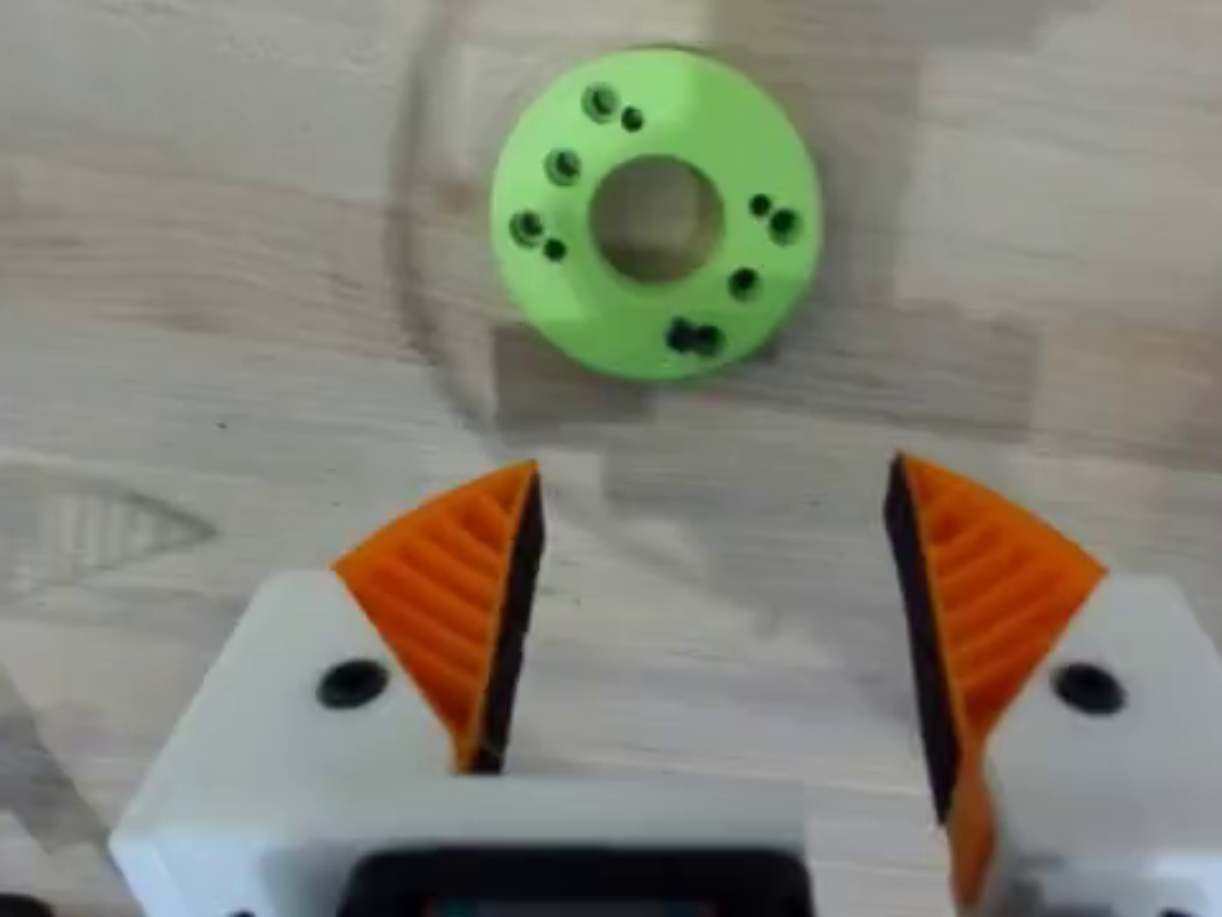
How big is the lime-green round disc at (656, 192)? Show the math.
Physical span ≈ 8.5 cm
Edges: (656, 49), (656, 378)
Apparent span = 378 - 49 = 329 px
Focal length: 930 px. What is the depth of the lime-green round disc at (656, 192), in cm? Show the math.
Depth = focal length × physical span / apparent span = 930 × 8.5 / 329 = 24.0 cm
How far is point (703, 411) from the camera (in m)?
0.29
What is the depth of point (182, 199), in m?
0.26
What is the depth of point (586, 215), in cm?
24.7
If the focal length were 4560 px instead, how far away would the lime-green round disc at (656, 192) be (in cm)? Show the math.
Depth = focal length × physical span / apparent span = 4560 × 8.5 / 329 = 117.8 cm
